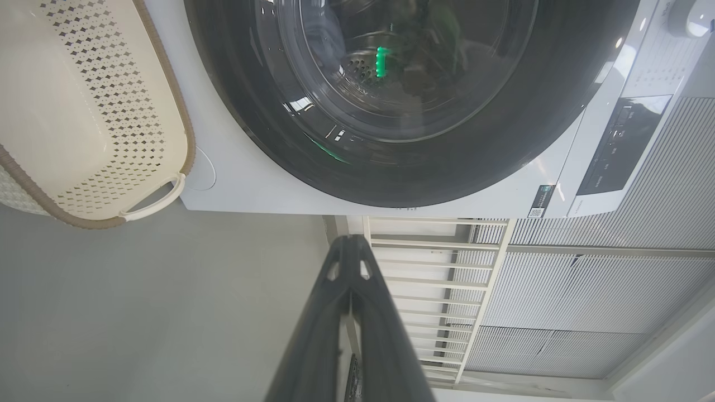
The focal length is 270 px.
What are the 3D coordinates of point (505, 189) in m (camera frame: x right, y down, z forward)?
(0.222, -0.009, 0.404)

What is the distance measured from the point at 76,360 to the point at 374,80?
570mm

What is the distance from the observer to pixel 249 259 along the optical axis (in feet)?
2.648

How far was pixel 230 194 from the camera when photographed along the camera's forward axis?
0.492m

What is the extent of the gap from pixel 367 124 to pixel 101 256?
0.445 m

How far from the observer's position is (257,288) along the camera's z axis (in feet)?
2.800

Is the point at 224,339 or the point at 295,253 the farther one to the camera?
the point at 295,253

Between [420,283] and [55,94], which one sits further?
[420,283]

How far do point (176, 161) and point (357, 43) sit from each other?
12.45 inches

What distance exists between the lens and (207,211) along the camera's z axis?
24.71 inches

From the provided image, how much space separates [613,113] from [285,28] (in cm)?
42.9

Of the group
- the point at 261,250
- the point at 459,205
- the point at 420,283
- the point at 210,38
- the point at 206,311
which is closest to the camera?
the point at 210,38

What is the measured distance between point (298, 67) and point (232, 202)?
10.90 inches

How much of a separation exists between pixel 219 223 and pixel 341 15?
54.7 cm

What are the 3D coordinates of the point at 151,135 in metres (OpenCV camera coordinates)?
(-0.308, -0.090, 0.400)

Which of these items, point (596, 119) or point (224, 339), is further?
point (224, 339)

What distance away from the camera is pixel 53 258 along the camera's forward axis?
334mm

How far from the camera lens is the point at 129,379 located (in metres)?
0.430

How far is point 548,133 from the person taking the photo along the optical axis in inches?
12.11

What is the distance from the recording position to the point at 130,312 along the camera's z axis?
44.0cm

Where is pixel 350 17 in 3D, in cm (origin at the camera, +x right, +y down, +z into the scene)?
(-0.8, -23.0, 34.6)

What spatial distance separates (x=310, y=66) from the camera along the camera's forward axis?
373mm

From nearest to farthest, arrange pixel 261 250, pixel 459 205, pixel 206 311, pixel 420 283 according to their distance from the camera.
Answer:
pixel 459 205, pixel 206 311, pixel 261 250, pixel 420 283
